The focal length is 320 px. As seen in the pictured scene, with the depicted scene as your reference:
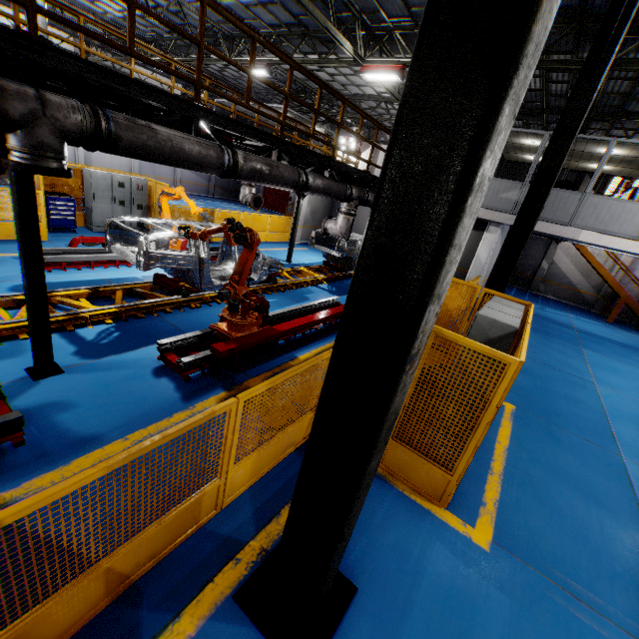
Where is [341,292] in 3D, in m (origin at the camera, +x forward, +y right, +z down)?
(12.34, 0.87, -1.06)

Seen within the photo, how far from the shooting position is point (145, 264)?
657 centimetres

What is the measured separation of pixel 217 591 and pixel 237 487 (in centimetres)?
95

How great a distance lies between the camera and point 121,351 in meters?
5.71

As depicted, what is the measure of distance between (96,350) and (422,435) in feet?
18.1

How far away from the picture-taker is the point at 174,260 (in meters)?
6.99

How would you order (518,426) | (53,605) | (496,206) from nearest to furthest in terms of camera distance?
(53,605), (518,426), (496,206)

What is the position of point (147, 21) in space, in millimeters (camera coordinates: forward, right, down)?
(16297, -8785, -15202)

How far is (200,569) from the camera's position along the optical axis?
295cm

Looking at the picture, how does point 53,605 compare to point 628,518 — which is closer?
point 53,605

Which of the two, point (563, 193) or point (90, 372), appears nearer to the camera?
point (90, 372)

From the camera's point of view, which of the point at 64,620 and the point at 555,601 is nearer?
the point at 64,620

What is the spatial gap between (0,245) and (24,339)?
5911mm

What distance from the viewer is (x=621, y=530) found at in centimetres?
451

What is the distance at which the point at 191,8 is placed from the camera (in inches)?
532

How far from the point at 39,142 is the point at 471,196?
4313mm

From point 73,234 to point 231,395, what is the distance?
10.5 metres

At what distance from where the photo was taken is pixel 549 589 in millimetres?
3510

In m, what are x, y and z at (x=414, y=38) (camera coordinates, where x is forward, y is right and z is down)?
(11.78, 3.52, -10.36)

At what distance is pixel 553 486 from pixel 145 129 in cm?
786

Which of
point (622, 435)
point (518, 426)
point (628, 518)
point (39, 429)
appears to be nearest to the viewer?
point (39, 429)

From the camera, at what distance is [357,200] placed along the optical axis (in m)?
8.95

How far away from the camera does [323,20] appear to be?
9.92 meters
